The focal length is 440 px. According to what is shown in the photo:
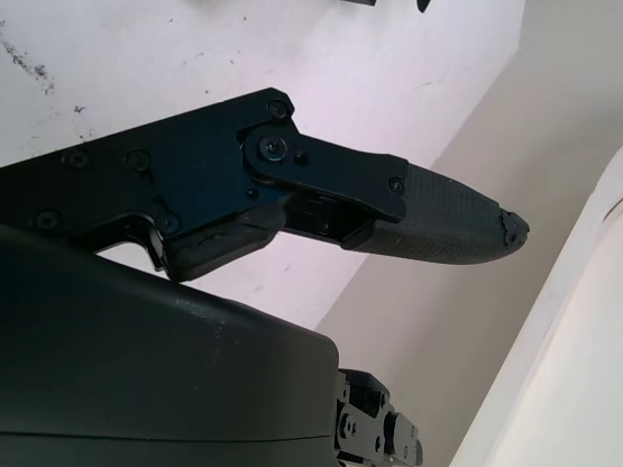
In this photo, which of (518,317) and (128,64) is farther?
(518,317)

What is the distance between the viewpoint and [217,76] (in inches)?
13.31

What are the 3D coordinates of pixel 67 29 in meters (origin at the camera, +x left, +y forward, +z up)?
(0.135, 0.240, 0.113)

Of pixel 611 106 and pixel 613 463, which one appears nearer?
pixel 613 463

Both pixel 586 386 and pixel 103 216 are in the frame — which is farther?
pixel 586 386

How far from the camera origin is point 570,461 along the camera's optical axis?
33.23 inches

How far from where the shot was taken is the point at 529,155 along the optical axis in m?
1.218

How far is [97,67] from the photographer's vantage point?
261mm

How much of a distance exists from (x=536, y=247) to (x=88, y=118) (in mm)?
1072

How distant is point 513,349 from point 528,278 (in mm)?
330

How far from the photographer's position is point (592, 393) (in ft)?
2.912

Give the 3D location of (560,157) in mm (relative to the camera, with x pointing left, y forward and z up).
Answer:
(-671, 1190, 204)

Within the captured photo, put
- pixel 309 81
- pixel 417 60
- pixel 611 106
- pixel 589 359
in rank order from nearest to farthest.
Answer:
pixel 309 81 < pixel 417 60 < pixel 589 359 < pixel 611 106

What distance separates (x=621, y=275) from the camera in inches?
38.61

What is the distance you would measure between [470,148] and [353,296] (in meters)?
0.556

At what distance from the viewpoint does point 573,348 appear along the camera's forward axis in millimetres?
936

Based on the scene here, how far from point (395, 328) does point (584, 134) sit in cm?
75.0

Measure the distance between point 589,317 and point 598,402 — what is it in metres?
0.176

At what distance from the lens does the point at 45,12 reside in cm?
22.8

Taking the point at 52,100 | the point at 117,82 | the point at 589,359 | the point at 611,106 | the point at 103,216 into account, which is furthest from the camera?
the point at 611,106

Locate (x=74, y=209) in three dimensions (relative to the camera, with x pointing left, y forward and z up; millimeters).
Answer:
(40, 73, 4)

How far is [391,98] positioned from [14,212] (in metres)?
0.568

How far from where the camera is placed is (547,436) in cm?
87.3
